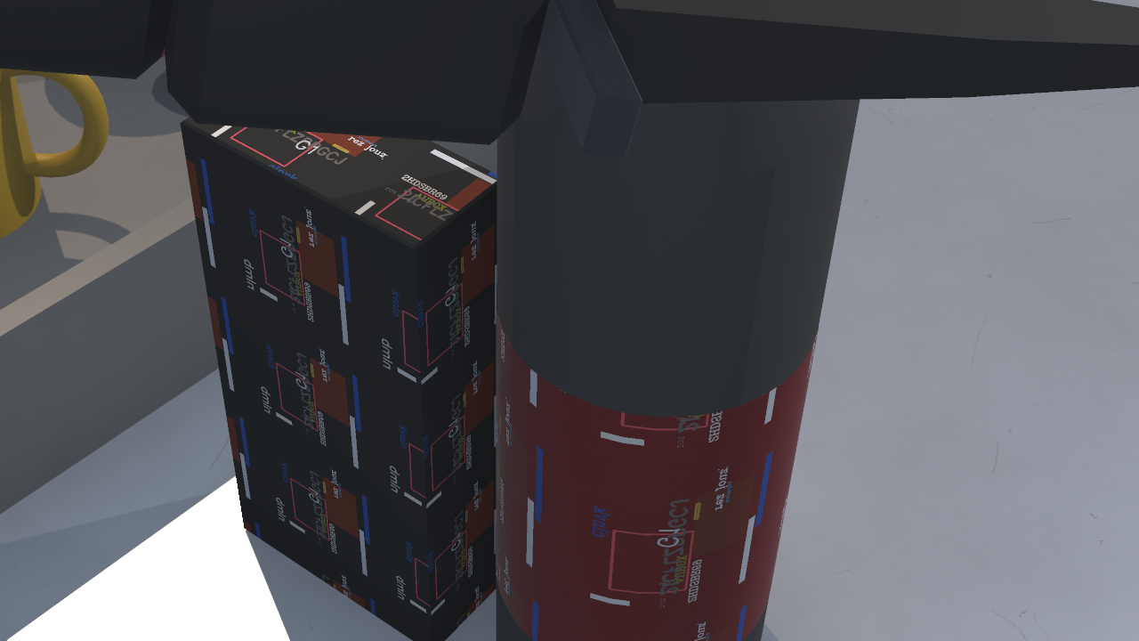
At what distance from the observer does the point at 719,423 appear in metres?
0.436

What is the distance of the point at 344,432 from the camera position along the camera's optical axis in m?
0.516

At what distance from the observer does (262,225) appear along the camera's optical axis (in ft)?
1.571

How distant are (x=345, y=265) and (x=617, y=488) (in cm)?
9.6

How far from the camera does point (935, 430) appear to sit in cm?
64.3

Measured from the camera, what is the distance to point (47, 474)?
1.998 ft

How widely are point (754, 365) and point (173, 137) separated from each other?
40.6cm

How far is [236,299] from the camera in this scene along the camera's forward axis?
51.1cm

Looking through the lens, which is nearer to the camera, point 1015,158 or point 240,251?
point 240,251

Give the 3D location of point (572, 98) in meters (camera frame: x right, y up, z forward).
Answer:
(0.000, 0.028, 0.213)

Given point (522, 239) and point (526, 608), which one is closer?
point (522, 239)

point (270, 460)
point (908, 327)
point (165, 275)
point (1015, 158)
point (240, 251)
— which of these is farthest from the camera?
point (1015, 158)

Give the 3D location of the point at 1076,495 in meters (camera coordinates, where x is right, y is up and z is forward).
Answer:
(0.186, -0.064, 0.622)

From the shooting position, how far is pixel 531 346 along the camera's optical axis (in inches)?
17.19

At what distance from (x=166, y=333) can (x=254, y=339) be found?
0.116 m

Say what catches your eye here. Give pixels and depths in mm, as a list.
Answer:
- box (358, 358): 487 mm

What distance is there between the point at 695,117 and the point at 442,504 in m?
0.188

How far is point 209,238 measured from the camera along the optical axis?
1.643ft
